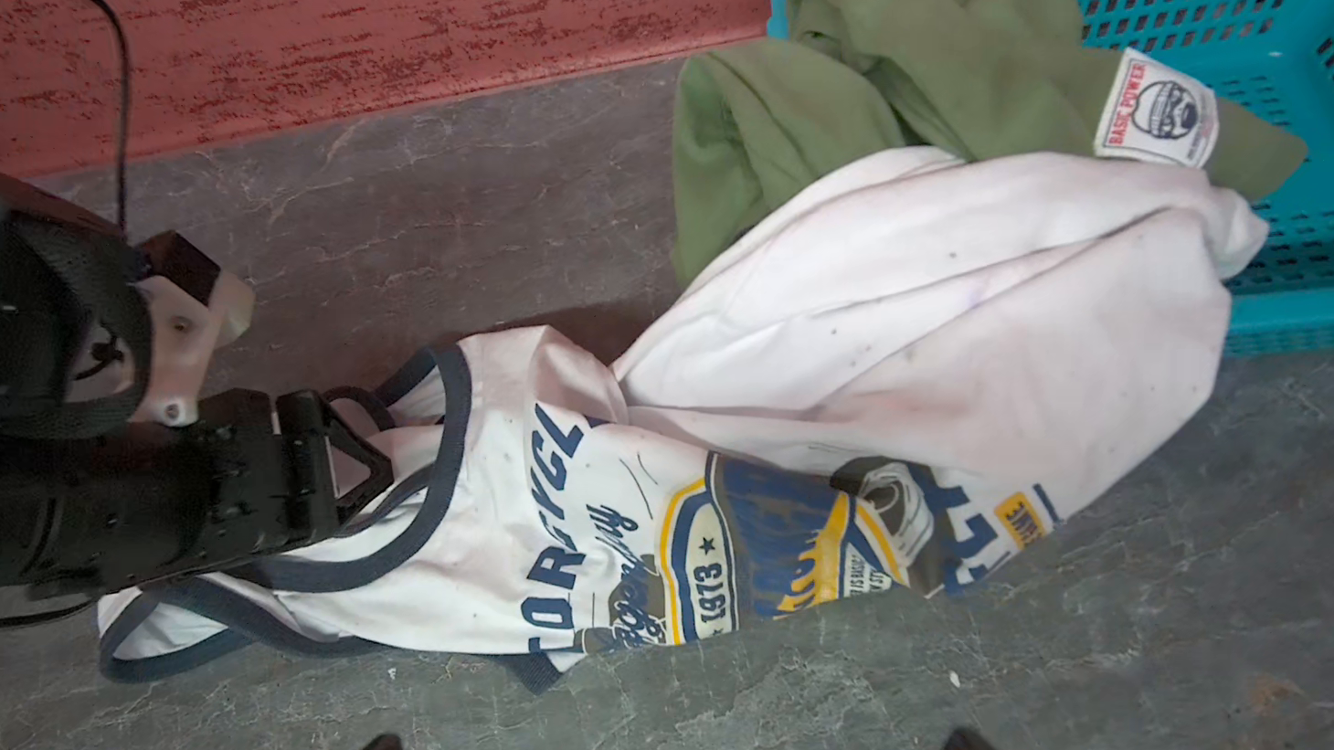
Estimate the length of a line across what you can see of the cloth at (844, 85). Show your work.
Actual span ≈ 20.7 cm
Edge pixels: (674, 140), (1080, 11)
Span in pixels = √((1080 - 674)² + (140 - 11)²) = 426 px
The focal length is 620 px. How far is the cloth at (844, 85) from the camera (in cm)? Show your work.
Depth = focal length · actual span / span in pixels = 620 · 20.7 / 426 = 30.1 cm
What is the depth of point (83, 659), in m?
0.380
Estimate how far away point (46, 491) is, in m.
0.196
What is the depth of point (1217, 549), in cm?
29.5
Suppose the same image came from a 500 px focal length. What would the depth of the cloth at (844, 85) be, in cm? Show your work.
Depth = focal length · actual span / span in pixels = 500 · 20.7 / 426 = 24.3 cm
